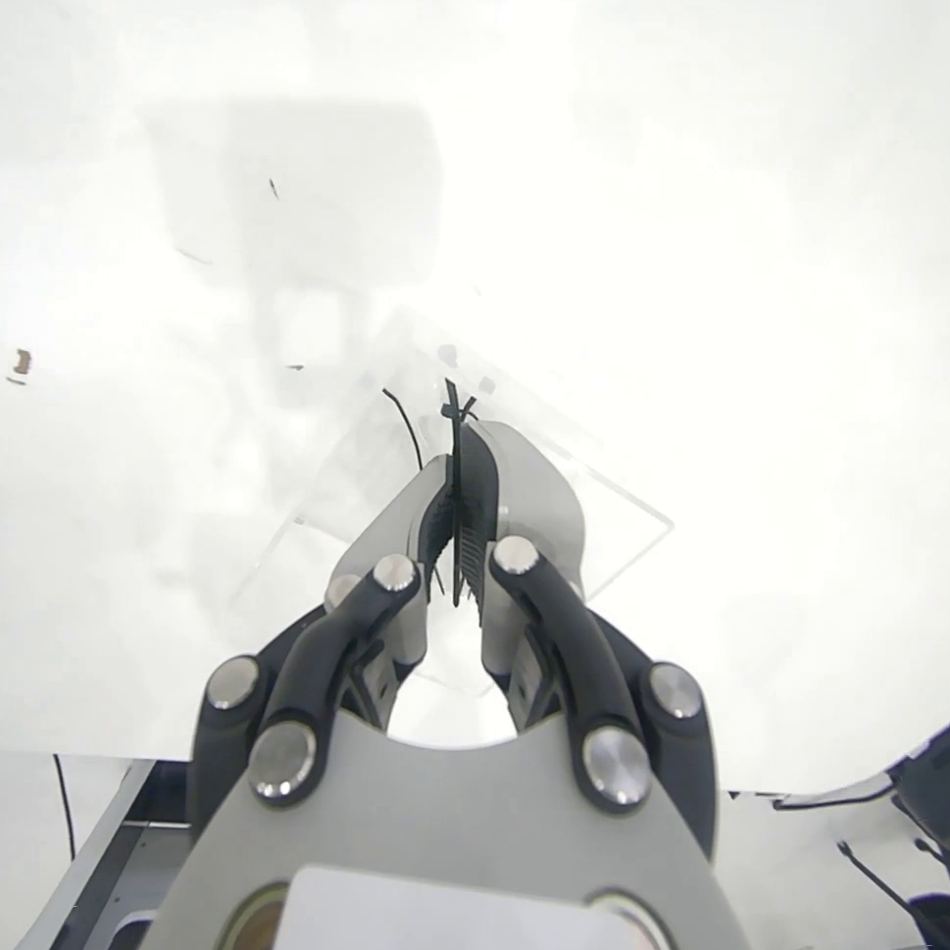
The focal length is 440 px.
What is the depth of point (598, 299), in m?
0.131
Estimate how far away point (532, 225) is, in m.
0.120
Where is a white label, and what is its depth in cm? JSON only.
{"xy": [357, 935], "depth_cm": 4.3}
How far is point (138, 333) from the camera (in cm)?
12.4
